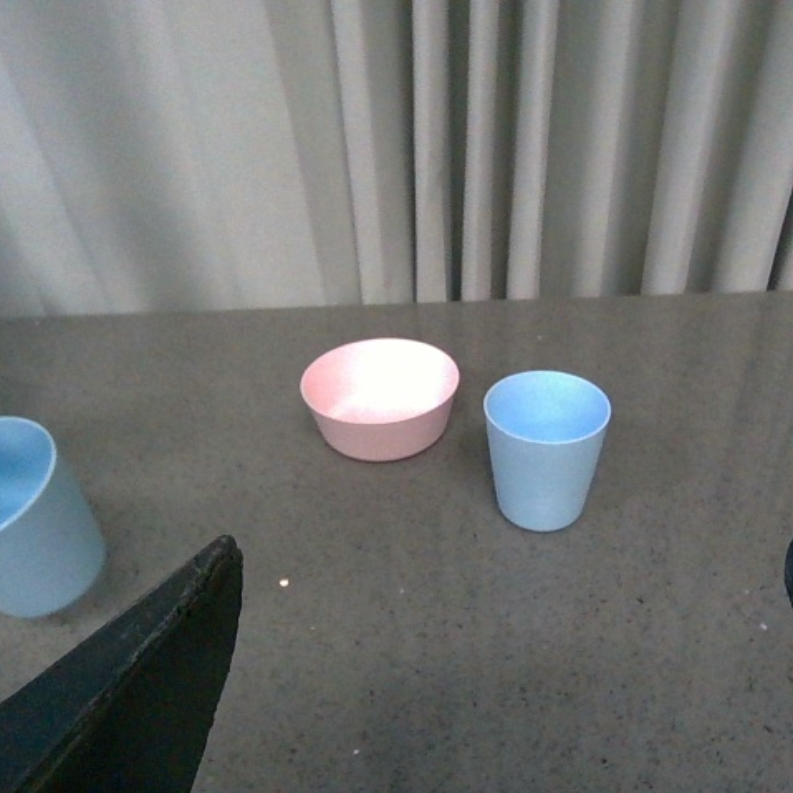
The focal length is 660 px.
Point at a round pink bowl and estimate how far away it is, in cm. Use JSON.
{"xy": [378, 394], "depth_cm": 56.0}
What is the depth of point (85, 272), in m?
0.709
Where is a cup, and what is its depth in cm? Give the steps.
Pixel: (547, 416)
Endpoints: (547, 371), (547, 530)
Apparent span = 530 − 371 = 159 px
True span ≈ 10.4 cm
Distance = focal length × true span / apparent span = 660 × 10.4 / 159 = 43.2 cm
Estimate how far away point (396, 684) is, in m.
0.339
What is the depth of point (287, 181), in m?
0.659
